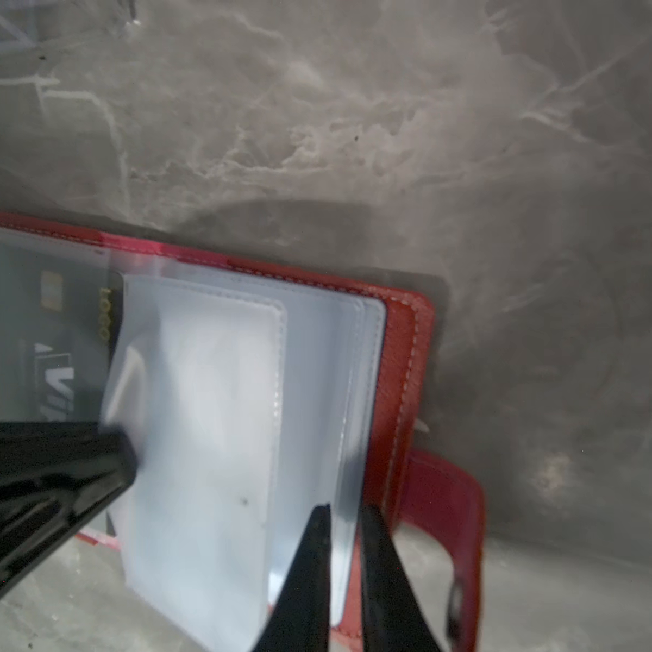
What sign is the black Vip card at x=52, y=297's horizontal offset from centre if rightward counts as positive, positive or negative?
Negative
Suppose the picture is shown in a mirror. Does the black Vip card at x=52, y=297 then appear on the left?
No
